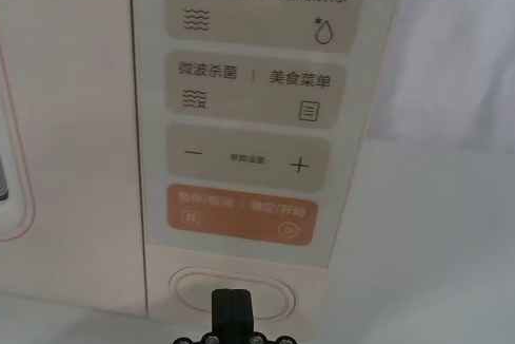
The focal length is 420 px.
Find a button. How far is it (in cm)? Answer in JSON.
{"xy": [251, 158], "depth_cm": 15.0}
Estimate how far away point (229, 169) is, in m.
0.154
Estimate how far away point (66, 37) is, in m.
0.139
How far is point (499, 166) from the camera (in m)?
0.377
